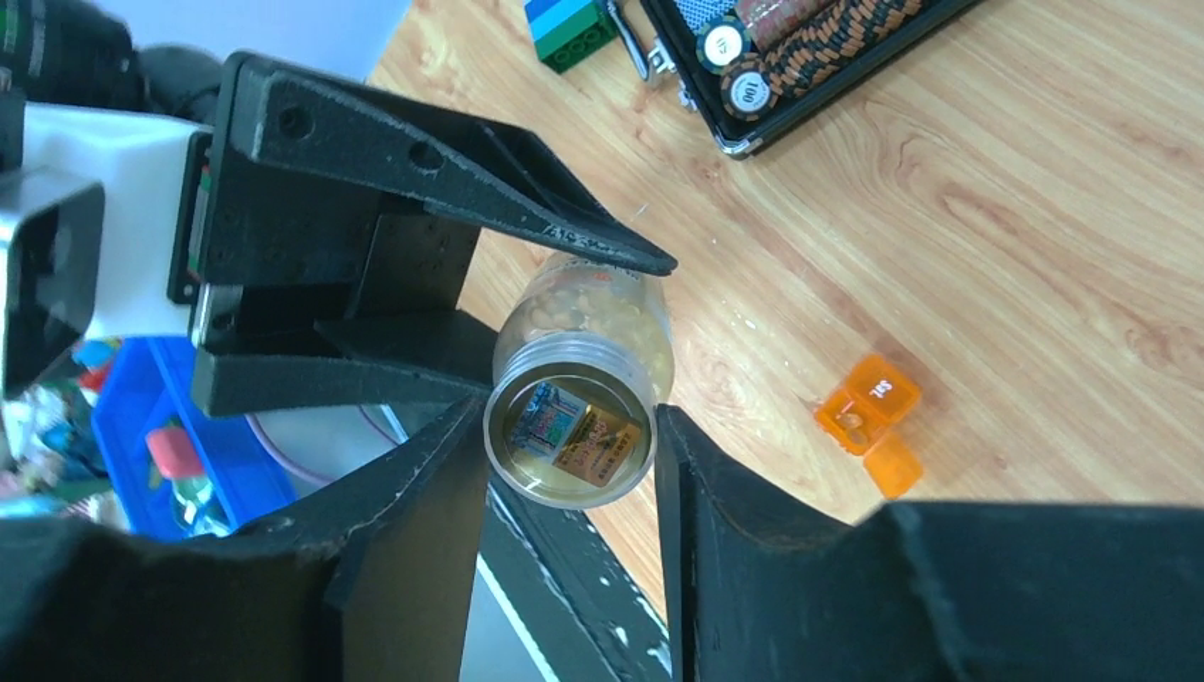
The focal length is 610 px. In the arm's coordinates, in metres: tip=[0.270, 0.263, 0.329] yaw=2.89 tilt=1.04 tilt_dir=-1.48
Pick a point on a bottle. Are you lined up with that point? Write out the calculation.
Bottle: pixel (582, 354)
Where the gripper would land, going straight down: (822, 390)
Error right in the picture ≈ 0.010 m (as if seen from straight overhead; perspective puts the point's pixel left of the landing spot)
Error up in the picture ≈ 0.014 m
Picture right, in the arm's axes = (cos(yaw), sin(yaw)) = (cos(2.89), sin(2.89)) = (-0.969, 0.249)
Picture up, in the arm's axes = (-sin(yaw), cos(yaw)) = (-0.249, -0.969)
Move = error right × picture right + error up × picture up = 0.010 × (-0.969, 0.249) + 0.014 × (-0.249, -0.969) = (-0.013, -0.011) m
Goal = tip + move = (0.270, 0.263) + (-0.013, -0.011) = (0.257, 0.252) m
Length of the move = √((-0.013)² + (-0.011)²) = 0.017 m
Lined up (within 0.02 m)? 0.017 < 0.02, so yes
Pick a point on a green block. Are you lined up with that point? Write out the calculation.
Green block: pixel (587, 29)
Where the gripper would land, going straight down: (822, 390)
Error right in the picture ≈ -0.169 m
Error up in the picture ≈ 0.298 m
Picture right, in the arm's axes = (cos(yaw), sin(yaw)) = (cos(2.89), sin(2.89)) = (-0.969, 0.249)
Picture up, in the arm's axes = (-sin(yaw), cos(yaw)) = (-0.249, -0.969)
Move = error right × picture right + error up × picture up = -0.169 × (-0.969, 0.249) + 0.298 × (-0.249, -0.969) = (0.090, -0.331) m
Goal = tip + move = (0.270, 0.263) + (0.090, -0.331) = (0.360, -0.068) m
Length of the move = √(0.090² + (-0.331)²) = 0.343 m
Lined up (within 0.02 m)? 0.343 ≥ 0.02, so no
